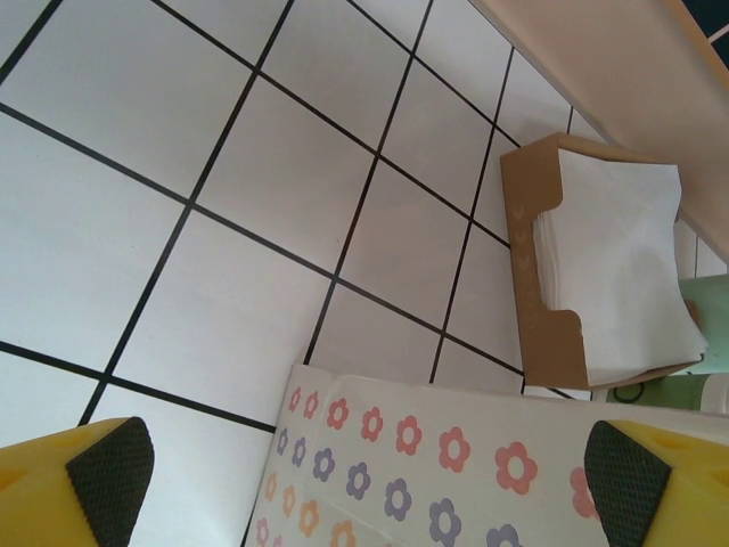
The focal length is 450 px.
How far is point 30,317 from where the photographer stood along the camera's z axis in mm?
205

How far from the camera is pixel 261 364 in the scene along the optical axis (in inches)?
10.31

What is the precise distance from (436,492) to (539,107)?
1.360 feet

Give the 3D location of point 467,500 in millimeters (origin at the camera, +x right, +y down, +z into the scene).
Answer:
(32, 68, 136)

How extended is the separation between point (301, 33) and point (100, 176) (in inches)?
6.54

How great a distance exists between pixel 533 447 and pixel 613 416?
23 mm

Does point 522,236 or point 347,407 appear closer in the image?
point 347,407

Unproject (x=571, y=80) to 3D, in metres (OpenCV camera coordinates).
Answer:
(0.231, -0.216, 0.493)

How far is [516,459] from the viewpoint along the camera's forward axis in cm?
12.8

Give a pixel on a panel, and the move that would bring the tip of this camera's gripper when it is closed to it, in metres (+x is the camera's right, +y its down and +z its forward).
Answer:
(399,456), offset (0.012, 0.032, 0.072)

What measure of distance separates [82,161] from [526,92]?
0.391 meters

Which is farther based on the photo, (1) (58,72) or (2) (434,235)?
(2) (434,235)

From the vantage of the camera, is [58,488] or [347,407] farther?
[347,407]

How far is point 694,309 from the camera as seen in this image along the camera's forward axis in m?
0.467

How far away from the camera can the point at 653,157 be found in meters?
0.566

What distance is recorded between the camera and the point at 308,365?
27.8cm

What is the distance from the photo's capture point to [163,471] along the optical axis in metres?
0.227

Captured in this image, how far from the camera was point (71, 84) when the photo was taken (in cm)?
22.7
